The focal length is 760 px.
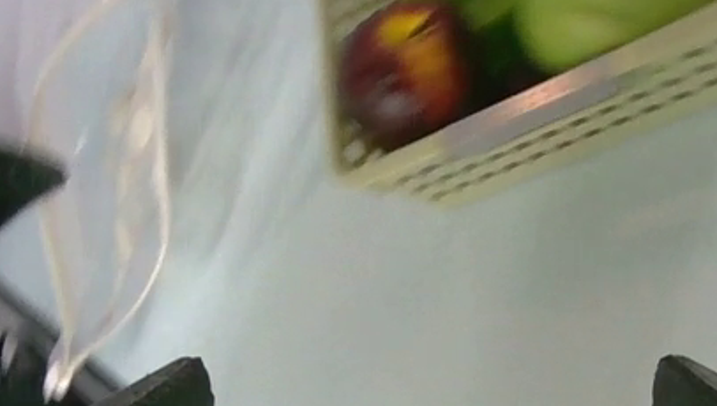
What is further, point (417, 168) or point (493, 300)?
point (493, 300)

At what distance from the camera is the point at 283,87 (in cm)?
55.3

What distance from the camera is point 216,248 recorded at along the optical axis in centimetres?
55.0

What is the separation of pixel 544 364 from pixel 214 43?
39.2 centimetres

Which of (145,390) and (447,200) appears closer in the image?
(145,390)

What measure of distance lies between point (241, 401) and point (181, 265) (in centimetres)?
12.8

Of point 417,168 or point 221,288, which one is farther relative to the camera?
point 221,288

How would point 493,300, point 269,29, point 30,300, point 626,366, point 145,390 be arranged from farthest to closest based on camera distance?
point 30,300, point 269,29, point 493,300, point 626,366, point 145,390

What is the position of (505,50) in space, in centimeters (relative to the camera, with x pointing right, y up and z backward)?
(7.3, 7.3, -37.3)

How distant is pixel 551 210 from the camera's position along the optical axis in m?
0.380

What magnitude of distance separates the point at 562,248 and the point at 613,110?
7.4 centimetres

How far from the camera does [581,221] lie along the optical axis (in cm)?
36.7

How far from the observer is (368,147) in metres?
0.387

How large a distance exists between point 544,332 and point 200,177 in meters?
0.316

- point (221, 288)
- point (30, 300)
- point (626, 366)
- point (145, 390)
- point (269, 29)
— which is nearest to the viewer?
point (145, 390)

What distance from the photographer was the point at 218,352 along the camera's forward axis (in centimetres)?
51.8

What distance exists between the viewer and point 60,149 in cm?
74.6

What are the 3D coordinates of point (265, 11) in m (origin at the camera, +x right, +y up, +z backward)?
(-0.067, 0.141, -0.593)

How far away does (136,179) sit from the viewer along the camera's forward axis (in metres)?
0.644

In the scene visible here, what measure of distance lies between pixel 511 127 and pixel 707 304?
0.115 metres

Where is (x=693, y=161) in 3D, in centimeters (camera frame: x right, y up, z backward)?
(15.4, 1.9, -33.9)

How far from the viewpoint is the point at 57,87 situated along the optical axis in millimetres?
788

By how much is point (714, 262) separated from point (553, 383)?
0.093m
